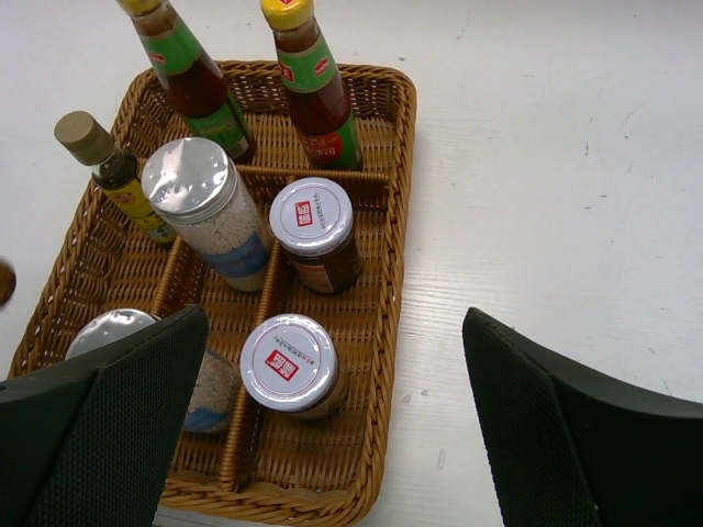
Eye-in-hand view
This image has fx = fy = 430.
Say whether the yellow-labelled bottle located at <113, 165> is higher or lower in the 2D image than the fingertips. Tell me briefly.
In the 2D image, the yellow-labelled bottle located at <113, 165> appears higher than the fingertips.

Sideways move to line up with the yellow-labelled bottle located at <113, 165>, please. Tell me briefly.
Close to 17.4 cm left.

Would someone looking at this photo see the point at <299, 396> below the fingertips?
Yes.

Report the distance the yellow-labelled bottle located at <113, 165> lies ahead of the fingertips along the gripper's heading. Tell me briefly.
18.1 cm ahead.

